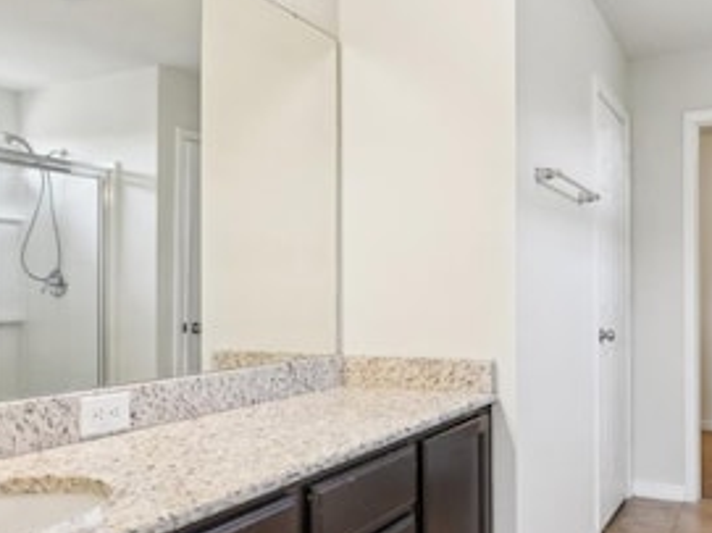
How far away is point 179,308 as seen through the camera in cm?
202

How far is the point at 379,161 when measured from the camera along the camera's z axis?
2.41 m

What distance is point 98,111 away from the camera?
71.1 inches

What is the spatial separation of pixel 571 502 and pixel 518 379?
2.77 feet

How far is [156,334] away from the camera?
193cm

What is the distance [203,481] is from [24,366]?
569 millimetres

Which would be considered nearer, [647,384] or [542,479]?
[542,479]

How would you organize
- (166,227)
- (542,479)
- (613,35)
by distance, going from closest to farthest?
(166,227), (542,479), (613,35)

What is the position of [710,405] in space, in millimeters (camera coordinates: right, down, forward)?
(2852, 1116, 5455)

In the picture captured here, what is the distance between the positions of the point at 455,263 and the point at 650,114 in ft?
7.52

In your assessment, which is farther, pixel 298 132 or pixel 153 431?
pixel 298 132

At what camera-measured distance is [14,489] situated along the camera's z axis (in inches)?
52.1

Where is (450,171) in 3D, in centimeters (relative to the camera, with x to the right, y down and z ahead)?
(31, -30, 228)

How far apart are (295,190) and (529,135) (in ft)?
2.54

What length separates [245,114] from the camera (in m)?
2.22

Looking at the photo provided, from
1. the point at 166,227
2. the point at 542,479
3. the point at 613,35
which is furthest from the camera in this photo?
the point at 613,35

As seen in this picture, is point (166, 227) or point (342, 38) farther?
point (342, 38)

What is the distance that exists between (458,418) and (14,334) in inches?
42.8

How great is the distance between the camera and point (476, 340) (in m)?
2.21

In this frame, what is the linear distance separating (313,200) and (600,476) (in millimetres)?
1842

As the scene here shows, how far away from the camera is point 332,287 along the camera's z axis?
96.0 inches

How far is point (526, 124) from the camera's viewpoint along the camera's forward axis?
2288 mm

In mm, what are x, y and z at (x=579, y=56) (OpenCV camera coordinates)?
(946, -877, 2961)
